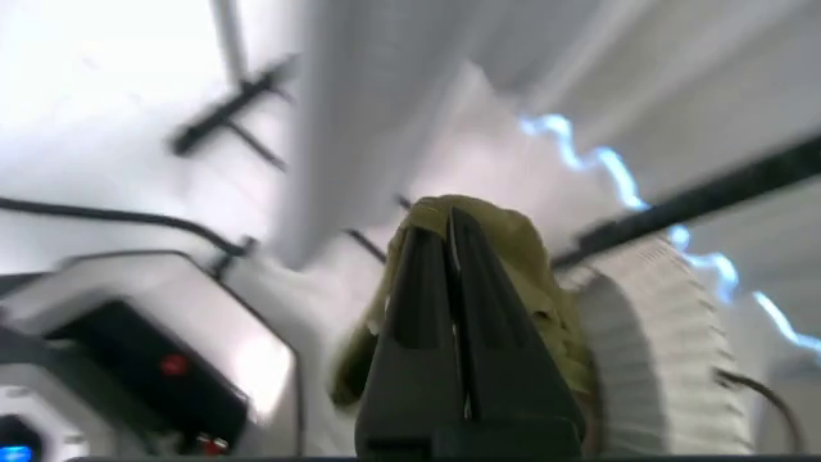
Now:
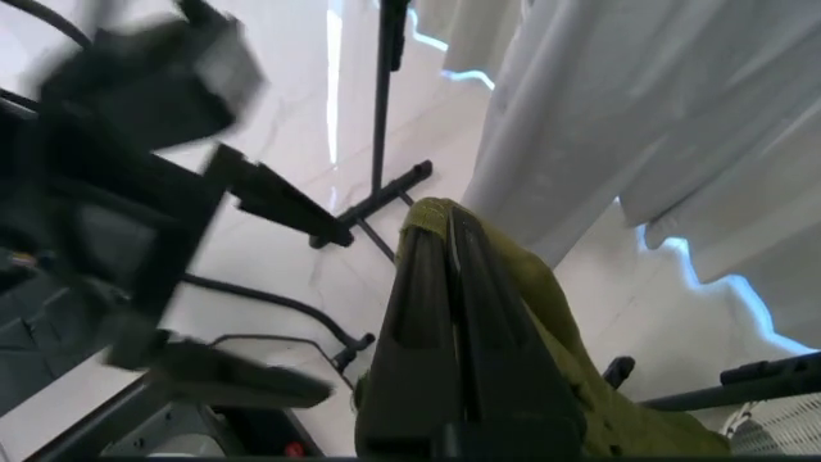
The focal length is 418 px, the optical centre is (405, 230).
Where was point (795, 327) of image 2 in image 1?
[650, 190]
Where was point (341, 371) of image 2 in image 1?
[219, 279]
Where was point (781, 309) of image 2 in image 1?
[640, 176]
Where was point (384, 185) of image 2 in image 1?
[251, 77]
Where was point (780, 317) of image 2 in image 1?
[643, 183]
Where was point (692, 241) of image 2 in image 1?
[569, 118]
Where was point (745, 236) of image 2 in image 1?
[613, 109]
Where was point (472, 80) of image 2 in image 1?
out of view
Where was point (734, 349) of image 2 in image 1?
[602, 216]
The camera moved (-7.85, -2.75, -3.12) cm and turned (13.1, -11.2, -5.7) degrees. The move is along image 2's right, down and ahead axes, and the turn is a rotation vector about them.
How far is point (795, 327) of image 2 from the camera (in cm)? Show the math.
In image 1: (650, 190)
Lens distortion: too large to triangulate
Depth ≈ 101.3 cm
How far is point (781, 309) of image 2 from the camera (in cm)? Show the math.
In image 1: (640, 176)
Lens distortion: too large to triangulate
Depth ≈ 102.5 cm
